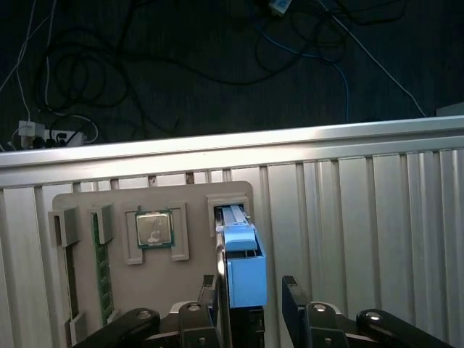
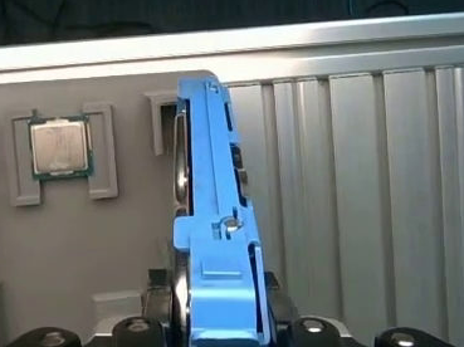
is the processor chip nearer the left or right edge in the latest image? left
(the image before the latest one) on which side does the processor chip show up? left
